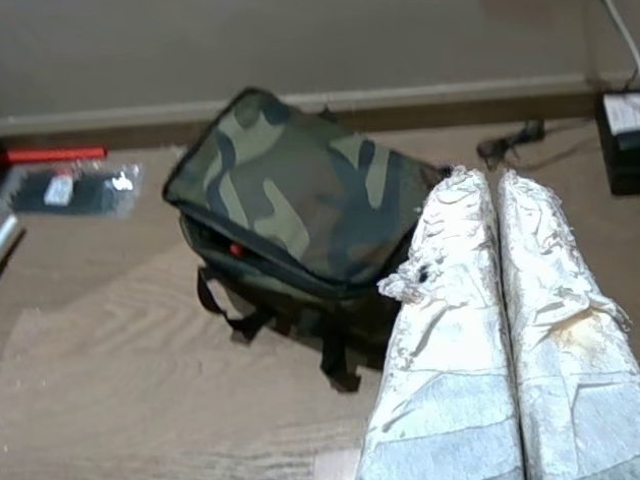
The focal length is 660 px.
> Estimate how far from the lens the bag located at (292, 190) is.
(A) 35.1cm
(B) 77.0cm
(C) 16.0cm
B
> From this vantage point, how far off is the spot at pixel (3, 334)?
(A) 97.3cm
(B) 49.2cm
A
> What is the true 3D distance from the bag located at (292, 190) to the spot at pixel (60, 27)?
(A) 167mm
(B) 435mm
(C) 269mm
B
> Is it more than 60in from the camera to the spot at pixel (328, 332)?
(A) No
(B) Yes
A
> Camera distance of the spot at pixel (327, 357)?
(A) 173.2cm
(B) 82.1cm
B
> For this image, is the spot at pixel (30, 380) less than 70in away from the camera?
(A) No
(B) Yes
B
